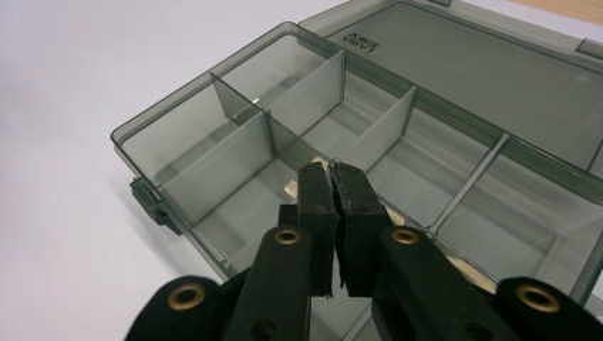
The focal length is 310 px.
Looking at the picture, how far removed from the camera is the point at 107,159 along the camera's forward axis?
0.201 m

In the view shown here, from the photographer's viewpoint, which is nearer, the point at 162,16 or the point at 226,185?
the point at 226,185

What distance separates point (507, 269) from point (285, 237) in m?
0.130

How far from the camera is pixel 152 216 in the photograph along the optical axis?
14.5 centimetres

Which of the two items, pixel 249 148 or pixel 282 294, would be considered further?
pixel 249 148

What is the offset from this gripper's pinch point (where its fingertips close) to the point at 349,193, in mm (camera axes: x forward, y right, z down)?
(-30, 4, 0)

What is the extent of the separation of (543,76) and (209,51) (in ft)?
0.814

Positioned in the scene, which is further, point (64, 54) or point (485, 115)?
point (64, 54)

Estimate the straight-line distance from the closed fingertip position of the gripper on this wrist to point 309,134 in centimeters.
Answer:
9.1

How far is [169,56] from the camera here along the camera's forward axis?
25.7 centimetres

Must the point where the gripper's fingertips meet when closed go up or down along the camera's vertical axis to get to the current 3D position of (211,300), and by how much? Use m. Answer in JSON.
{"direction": "down", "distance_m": 0.017}

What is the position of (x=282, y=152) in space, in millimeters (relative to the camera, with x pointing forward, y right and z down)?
(178, -11, -10)

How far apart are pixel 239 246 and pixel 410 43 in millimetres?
196

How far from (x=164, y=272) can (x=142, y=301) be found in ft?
0.053

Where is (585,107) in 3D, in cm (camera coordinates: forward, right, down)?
(19.1, 17.7, -3.9)

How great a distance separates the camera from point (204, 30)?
0.899 feet

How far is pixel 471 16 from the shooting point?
0.248m

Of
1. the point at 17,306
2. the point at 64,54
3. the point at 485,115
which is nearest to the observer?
the point at 17,306

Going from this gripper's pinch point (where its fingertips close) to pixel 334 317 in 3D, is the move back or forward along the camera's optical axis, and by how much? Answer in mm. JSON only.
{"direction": "forward", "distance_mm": 28}

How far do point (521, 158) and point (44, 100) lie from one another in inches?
12.57

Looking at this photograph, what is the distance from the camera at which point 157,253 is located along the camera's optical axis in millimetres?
164

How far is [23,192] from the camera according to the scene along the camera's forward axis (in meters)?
0.192

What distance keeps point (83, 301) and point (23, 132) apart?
14.6 cm

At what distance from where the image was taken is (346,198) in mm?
81

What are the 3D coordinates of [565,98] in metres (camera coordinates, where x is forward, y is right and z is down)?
(0.196, 0.169, -0.046)

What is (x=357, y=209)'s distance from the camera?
0.248 ft

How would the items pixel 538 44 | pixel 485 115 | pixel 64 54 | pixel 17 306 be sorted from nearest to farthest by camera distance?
pixel 17 306 → pixel 485 115 → pixel 538 44 → pixel 64 54
